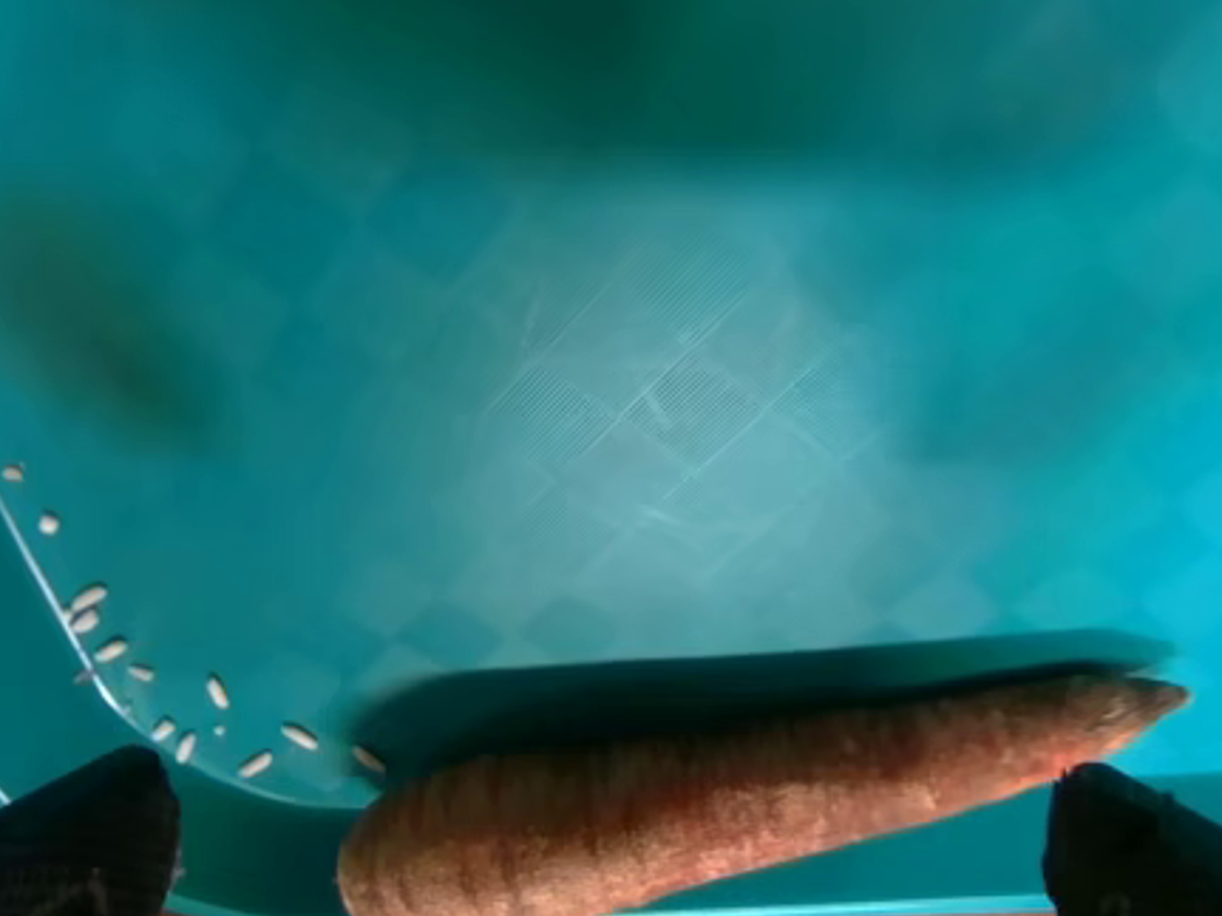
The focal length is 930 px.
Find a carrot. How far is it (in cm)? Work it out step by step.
Location: (534, 840)
Opposite edges: (340, 888), (1160, 683)
Span in the image = sqrt((1160 - 340)^2 + (888 - 683)^2) = 845 px
Actual span: about 12.3 cm
Distance from the camera = focal length * actual span / span in the image = 930 * 12.3 / 845 = 13.5 cm
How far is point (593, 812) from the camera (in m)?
0.129
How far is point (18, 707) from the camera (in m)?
0.130
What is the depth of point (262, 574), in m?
0.127
